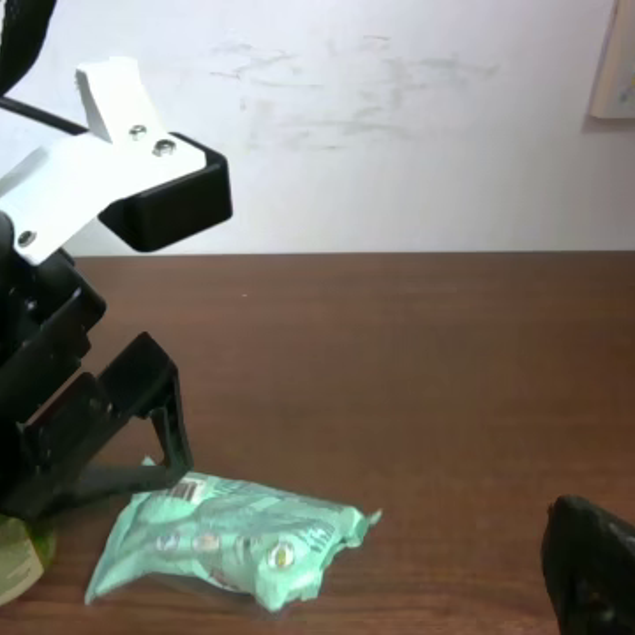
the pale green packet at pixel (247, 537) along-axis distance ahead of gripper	11.3 centimeters
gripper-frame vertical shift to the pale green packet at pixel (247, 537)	down: 11.9 centimeters
